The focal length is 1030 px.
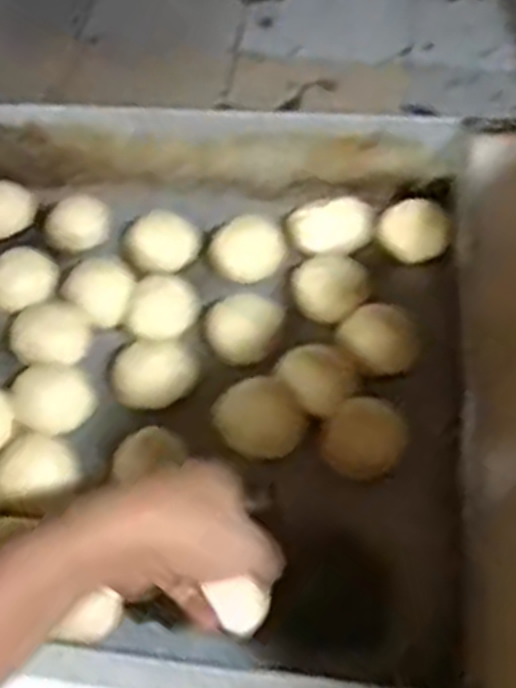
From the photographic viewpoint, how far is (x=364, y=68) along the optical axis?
220.5cm

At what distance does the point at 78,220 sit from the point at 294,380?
22.6cm

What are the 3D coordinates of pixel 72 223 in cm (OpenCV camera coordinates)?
(-14.1, -9.2, 77.2)

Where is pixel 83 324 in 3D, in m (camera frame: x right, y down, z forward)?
(-0.123, -0.014, 0.719)

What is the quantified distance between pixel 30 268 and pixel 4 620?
0.354 metres

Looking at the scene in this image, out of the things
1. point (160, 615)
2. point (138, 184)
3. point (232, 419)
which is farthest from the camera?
point (138, 184)

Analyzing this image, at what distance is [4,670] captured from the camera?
44.3cm

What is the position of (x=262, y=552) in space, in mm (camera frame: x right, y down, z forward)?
(1, 101, 515)

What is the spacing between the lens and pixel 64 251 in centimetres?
77.1

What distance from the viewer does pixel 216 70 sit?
7.593 ft

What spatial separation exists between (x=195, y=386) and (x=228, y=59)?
70.26 inches

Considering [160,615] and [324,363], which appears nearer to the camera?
[160,615]

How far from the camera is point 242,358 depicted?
0.679m

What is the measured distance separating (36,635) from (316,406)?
0.881 ft

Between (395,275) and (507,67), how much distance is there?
1.502 metres

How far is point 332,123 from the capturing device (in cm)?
75.0

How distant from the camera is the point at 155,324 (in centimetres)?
73.2

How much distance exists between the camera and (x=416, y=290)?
0.729 metres

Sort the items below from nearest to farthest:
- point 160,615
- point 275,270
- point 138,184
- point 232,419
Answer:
point 160,615
point 232,419
point 275,270
point 138,184

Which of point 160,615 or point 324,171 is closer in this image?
point 160,615

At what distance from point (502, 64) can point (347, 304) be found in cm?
155.7

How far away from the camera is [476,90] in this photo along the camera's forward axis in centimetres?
207.4

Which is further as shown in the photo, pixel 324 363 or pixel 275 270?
pixel 275 270
